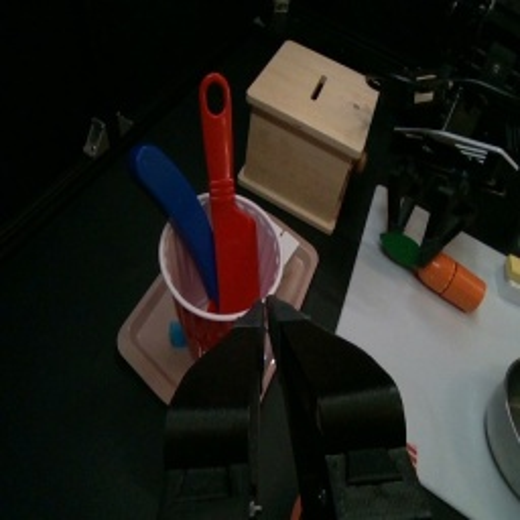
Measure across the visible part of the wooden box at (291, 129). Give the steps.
Actual size ≈ 14.1 cm
Edges: (251, 113), (361, 157)
Apparent size = √((361 − 251)² + (157 − 113)²) = 118 px
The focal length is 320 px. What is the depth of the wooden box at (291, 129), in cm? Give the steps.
Depth = focal length × actual size ÷ apparent size = 320 × 14.1 ÷ 118 = 38.2 cm
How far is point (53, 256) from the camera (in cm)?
36.1
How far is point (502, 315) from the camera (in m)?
0.423
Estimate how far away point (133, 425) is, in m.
0.291
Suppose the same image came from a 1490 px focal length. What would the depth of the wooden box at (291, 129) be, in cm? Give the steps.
Depth = focal length × actual size ÷ apparent size = 1490 × 14.1 ÷ 118 = 178.0 cm
